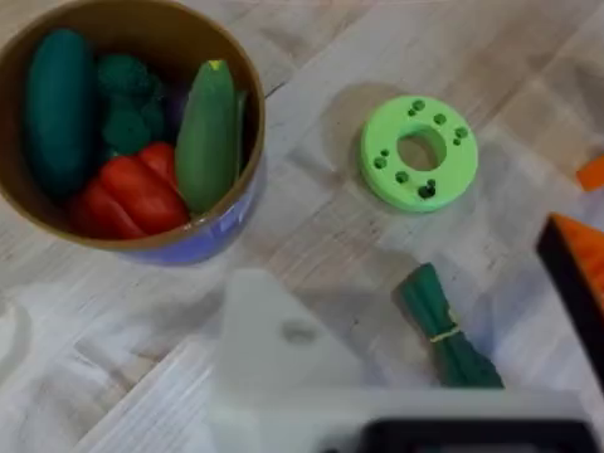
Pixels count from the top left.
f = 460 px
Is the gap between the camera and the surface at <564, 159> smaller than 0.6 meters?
yes
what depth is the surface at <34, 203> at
I'd estimate 0.251 meters.
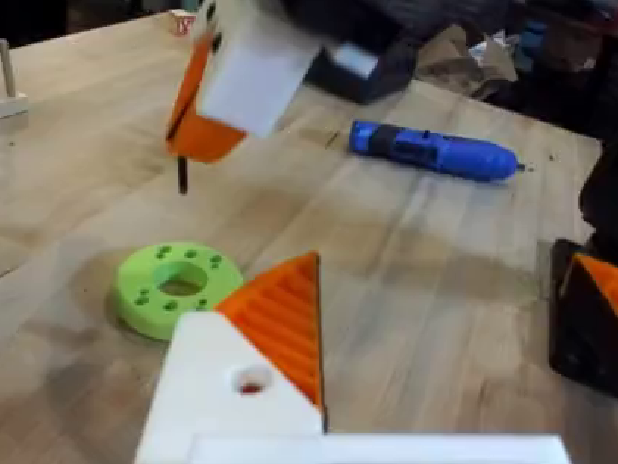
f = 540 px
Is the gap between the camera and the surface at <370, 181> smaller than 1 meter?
yes
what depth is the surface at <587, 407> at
I'd estimate 0.385 meters.
